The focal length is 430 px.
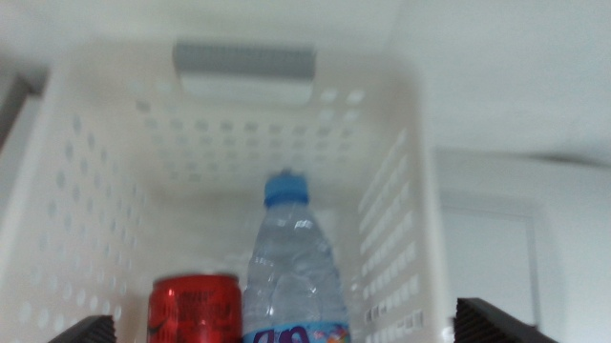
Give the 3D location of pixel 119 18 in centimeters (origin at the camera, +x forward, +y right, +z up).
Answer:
(24.4, -10.7, 8.7)

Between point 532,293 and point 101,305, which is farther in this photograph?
point 532,293

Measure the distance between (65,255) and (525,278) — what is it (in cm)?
30.5

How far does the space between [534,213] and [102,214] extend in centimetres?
30.9

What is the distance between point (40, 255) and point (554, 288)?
329mm

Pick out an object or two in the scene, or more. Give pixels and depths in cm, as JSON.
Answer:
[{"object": "can", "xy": [195, 303], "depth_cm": 24.3}]

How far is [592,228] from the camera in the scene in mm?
335

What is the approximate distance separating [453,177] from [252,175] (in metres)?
0.162

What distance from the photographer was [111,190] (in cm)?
26.1

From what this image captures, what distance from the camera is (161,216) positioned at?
0.326 meters

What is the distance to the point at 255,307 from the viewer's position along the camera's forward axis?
10.08 inches

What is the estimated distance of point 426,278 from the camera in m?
0.202

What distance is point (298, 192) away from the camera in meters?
0.298

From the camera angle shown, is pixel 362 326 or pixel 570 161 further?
pixel 570 161

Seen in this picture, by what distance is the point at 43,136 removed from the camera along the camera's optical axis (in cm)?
20.3

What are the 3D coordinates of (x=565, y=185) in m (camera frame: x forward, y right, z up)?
(0.350, 0.206, -0.009)

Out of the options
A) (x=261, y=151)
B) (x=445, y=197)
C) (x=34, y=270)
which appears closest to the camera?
(x=34, y=270)

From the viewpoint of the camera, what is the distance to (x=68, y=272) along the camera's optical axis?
223mm
